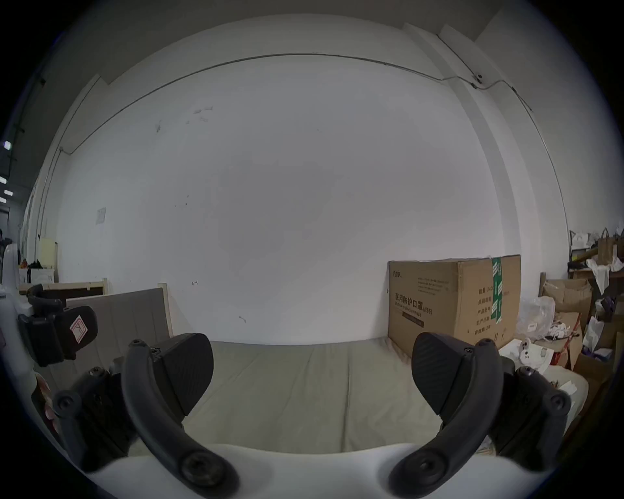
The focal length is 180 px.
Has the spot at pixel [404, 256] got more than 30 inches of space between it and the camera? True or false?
true

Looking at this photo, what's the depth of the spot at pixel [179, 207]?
approx. 42 inches

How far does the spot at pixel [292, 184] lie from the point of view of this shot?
approx. 44 inches

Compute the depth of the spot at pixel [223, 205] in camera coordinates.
approx. 43 inches

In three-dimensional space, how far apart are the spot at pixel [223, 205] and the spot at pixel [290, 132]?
approx. 27 inches

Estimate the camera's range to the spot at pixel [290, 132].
approx. 45 inches

